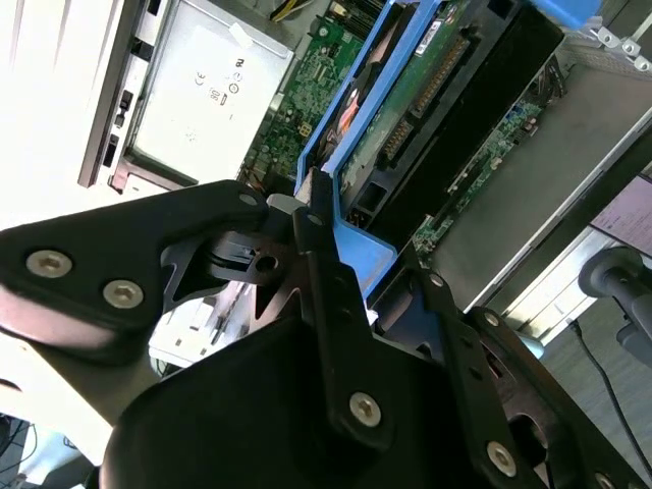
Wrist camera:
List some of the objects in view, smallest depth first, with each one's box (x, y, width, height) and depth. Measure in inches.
1. green circuit board: [339, 0, 131, 194]; 4.7 in
2. green circuit board: [243, 17, 120, 163]; 15.3 in
3. green circuit board: [413, 99, 130, 167]; 16.8 in
4. black device with cable: [579, 247, 73, 121]; 20.7 in

